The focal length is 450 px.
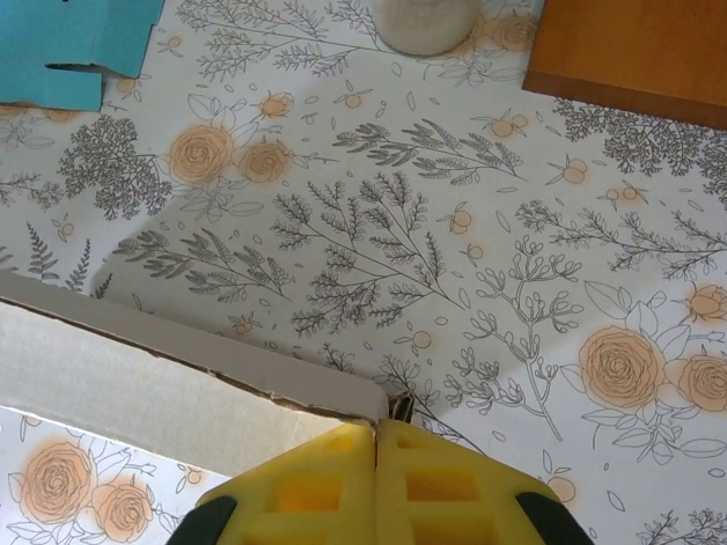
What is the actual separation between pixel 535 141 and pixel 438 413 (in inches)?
6.26

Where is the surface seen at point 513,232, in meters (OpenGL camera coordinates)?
(0.081, 0.022, -0.242)

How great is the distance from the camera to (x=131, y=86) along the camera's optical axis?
295 mm

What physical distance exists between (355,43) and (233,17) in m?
0.087

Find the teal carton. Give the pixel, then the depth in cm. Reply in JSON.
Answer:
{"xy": [71, 35], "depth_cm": 28.8}

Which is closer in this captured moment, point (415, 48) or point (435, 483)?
point (435, 483)

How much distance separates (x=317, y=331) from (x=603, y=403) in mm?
146

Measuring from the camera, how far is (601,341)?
0.222 metres

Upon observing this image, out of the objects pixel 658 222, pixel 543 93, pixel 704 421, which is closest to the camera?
pixel 704 421

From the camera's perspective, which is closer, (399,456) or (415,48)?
(399,456)

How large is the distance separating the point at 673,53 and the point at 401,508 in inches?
11.18

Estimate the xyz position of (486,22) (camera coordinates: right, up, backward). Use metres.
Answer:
(0.077, 0.155, -0.278)

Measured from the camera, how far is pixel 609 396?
8.47 inches

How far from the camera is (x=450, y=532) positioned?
58 millimetres

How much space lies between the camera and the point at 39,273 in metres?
0.267

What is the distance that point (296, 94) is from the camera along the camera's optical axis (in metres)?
0.279

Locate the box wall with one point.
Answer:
(168,377)

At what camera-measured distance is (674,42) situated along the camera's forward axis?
0.790 ft

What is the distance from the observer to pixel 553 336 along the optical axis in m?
0.225
